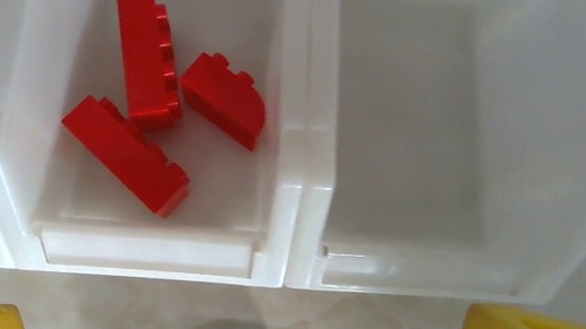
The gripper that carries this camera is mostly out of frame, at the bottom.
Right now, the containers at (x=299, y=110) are 9.4 centimeters from the gripper tips.
